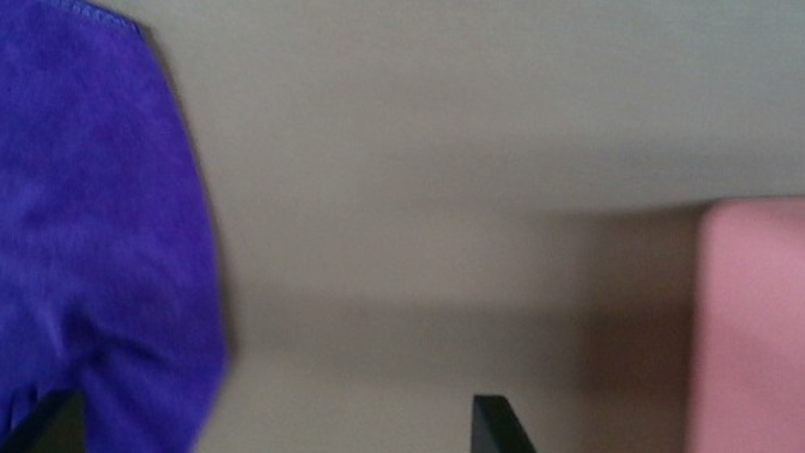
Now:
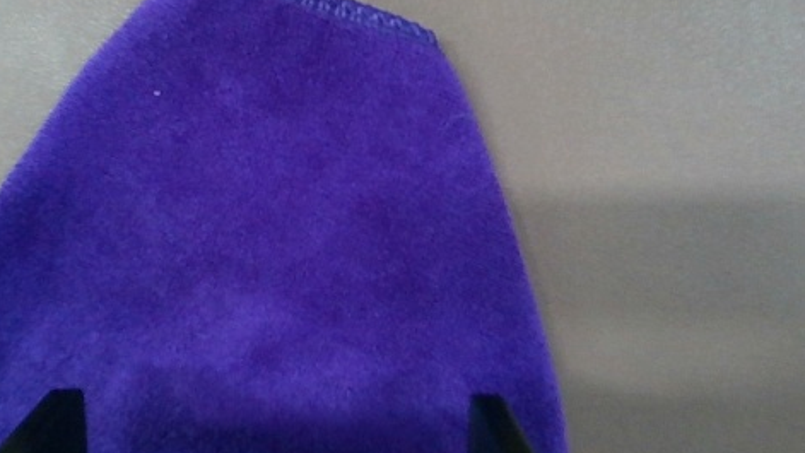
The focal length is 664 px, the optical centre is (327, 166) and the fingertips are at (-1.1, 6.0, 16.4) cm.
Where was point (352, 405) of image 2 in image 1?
[87, 248]
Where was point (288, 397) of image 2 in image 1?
[48, 241]
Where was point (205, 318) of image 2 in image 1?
[2, 193]
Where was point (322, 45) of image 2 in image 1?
[67, 28]
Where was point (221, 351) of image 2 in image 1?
[10, 212]
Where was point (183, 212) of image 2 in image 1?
out of view
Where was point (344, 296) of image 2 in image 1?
[87, 183]
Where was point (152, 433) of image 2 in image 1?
out of view
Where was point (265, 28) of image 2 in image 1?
[30, 16]
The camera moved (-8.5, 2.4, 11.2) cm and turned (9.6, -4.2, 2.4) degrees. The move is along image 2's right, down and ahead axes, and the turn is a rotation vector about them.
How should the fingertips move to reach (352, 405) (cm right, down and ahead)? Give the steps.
Same point in image 1: (87, 248)
Lens distortion: small
Without the rotation = (87, 248) rotated by (-9.6, 4.2, -2.4) degrees = (139, 370)
Parallax in x = 139 - 352 = -213 px
Pixels from centre = 139 - 327 = -188 px
Depth = (focal length × move right - pixels from centre × move ahead) / parallax = (664 × (-8.5) - (-188) × 11.2) / (-213) = (-5644 - (-2105.6)) / (-213) = -3538.4 / (-213) = 16.6 cm
Right of the camera = (x - centre x) × depth / focal length = (352 - 327) × 16.6 / 664 = 0.6 cm
Down from the camera = (y - centre y) × depth / focal length = (405 - 166) × 16.6 / 664 = 6.0 cm
From the fingertips = (right, down, depth) - fingertips = (0.6, 6.0, 16.6) - (-1.1, 6.0, 16.4) = (1.7, 0.0, 0.2) cm
Between the fingers? yes
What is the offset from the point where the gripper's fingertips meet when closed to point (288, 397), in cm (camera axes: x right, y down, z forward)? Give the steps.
Same point in image 1: (48, 241)
Lens distortion: small
Without the rotation = (48, 241) rotated by (-9.6, 4.2, -2.4) degrees = (101, 364)
Parallax in x = 101 - 288 = -187 px
Pixels from centre = 101 - 327 = -226 px
Depth = (focal length × move right - pixels from centre × move ahead) / parallax = (664 × (-8.5) - (-226) × 11.2) / (-187) = (-5644 - (-2531.2)) / (-187) = -3112.8 / (-187) = 16.6 cm
Right of the camera = (x - centre x) × depth / focal length = (288 - 327) × 16.6 / 664 = -1.0 cm
Down from the camera = (y - centre y) × depth / focal length = (397 - 166) × 16.6 / 664 = 5.8 cm
From the fingertips = (right, down, depth) - fingertips = (-1.0, 5.8, 16.6) - (-1.1, 6.0, 16.4) = (0.1, -0.2, 0.2) cm
Between the fingers? yes
